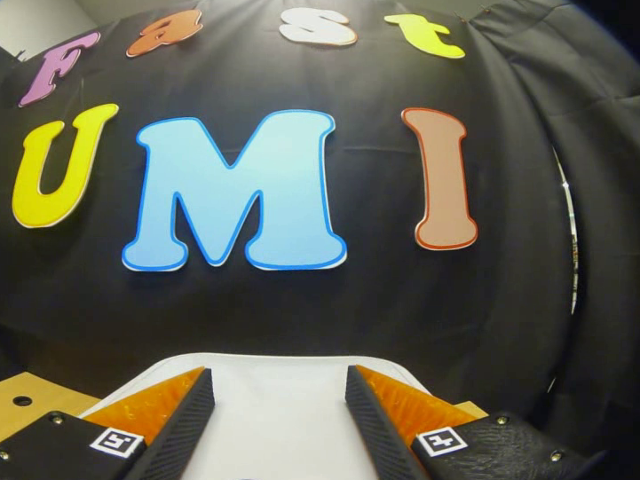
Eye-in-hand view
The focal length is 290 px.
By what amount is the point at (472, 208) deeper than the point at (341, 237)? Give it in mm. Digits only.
69
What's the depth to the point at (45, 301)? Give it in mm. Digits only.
339
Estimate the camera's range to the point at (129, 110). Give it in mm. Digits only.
401
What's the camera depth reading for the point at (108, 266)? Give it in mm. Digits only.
366
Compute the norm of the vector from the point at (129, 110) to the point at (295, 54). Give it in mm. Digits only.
357
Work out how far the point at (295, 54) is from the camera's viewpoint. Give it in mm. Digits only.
461
